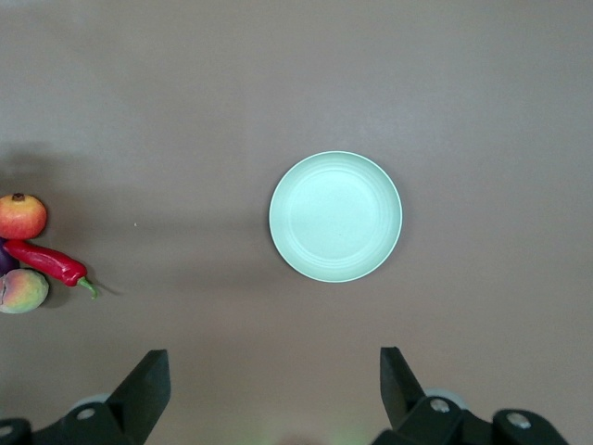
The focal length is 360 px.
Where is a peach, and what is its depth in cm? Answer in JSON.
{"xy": [23, 286], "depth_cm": 62.6}
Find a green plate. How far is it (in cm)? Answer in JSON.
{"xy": [336, 204], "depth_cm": 62.3}
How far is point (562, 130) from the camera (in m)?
0.594
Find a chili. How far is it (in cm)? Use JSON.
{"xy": [50, 261], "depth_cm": 62.5}
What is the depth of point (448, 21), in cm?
57.4
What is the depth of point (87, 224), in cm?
64.8
